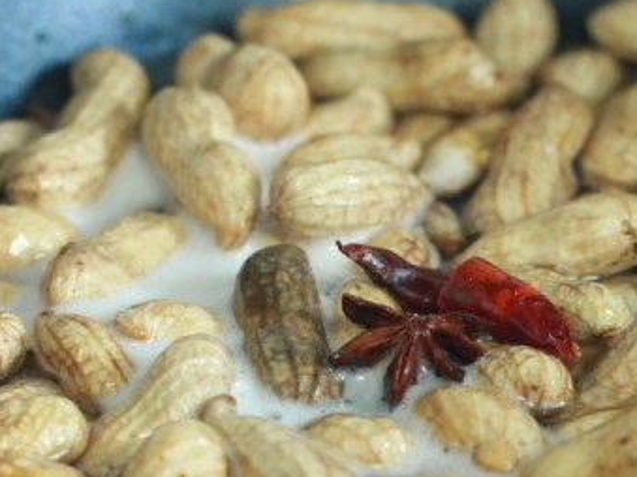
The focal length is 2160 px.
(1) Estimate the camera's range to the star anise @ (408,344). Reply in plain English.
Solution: 34.5 centimetres, roughly.
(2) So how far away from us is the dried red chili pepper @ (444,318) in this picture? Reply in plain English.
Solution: It's 35.0 centimetres away.
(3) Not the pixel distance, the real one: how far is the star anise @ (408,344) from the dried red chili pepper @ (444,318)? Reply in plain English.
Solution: Straight line: 0.9 centimetres.
